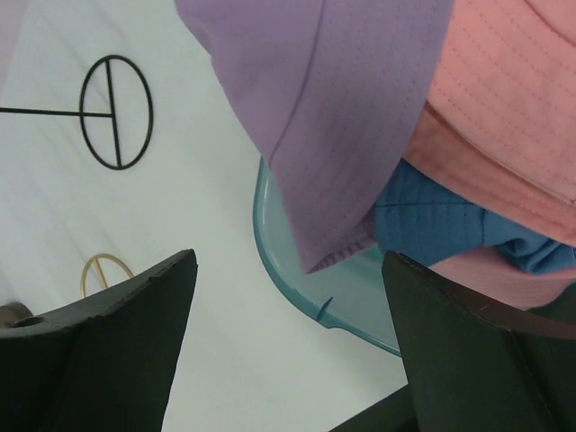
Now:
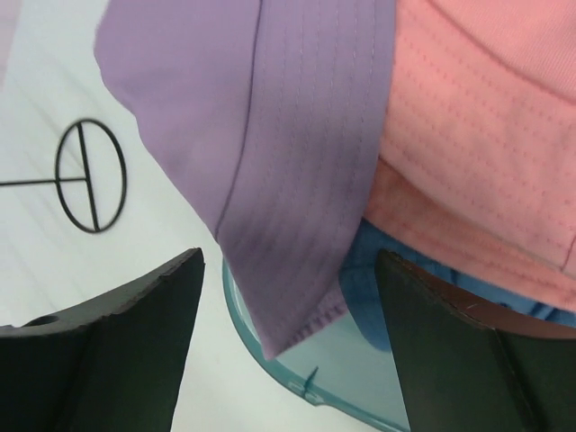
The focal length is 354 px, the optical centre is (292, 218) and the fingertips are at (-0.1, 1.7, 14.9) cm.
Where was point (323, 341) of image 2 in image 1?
[340, 275]
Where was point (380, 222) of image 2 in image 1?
[417, 163]
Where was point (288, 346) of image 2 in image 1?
[315, 270]
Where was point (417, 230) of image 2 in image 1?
[449, 171]
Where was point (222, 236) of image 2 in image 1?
[276, 163]
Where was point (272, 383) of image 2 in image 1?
[288, 307]
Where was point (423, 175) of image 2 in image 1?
[464, 121]
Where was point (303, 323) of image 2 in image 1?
[330, 252]
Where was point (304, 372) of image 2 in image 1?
[320, 300]
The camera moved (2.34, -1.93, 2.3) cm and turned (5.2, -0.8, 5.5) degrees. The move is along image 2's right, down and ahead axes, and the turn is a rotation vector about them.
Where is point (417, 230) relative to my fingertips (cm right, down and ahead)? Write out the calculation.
In image 1: (449, 171)
Lens distortion: small
Without the rotation = (449, 171) rotated by (-5.2, 0.8, -5.5) degrees = (450, 188)
Parallax in y = 188 − 230 = -42 px
Pixels from centre = 188 − 218 = -30 px
Depth = (focal length × move down − pixels from centre × move ahead) ÷ parallax = (354 × (-1.93) − (-30) × 2.3) ÷ (-42) = (-683.22 − (-69)) ÷ (-42) = -614.22 ÷ (-42) = 14.6 cm
Right of the camera = (x − centre x) × depth ÷ focal length = (417 − 292) × 14.6 ÷ 354 = 5.2 cm
Down from the camera = (y − centre y) × depth ÷ focal length = (230 − 218) × 14.6 ÷ 354 = 0.5 cm
Offset = (right, down, depth) − fingertips = (5.2, 0.5, 14.6) − (-0.1, 1.7, 14.9) = (5.3, -1.2, -0.3) cm
Would closing now pinch that exact spot? no
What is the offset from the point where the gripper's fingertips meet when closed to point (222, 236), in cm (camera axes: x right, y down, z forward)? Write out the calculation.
In image 1: (276, 163)
Lens distortion: small
Without the rotation = (276, 163) rotated by (-5.2, 0.8, -5.5) degrees = (277, 197)
Parallax in x = 277 − 222 = 55 px
Pixels from centre = 277 − 292 = -15 px
Depth = (focal length × move right − pixels from centre × move ahead) ÷ parallax = (354 × 2.34 − (-15) × 2.3) ÷ 55 = (828.36 − (-34.5)) ÷ 55 = 862.86 ÷ 55 = 15.7 cm
Right of the camera = (x − centre x) × depth ÷ focal length = (222 − 292) × 15.7 ÷ 354 = -3.1 cm
Down from the camera = (y − centre y) × depth ÷ focal length = (236 − 218) × 15.7 ÷ 354 = 0.8 cm
Offset = (right, down, depth) − fingertips = (-3.1, 0.8, 15.7) − (-0.1, 1.7, 14.9) = (-3.0, -0.9, 0.8) cm
Would closing now pinch that exact spot? maybe
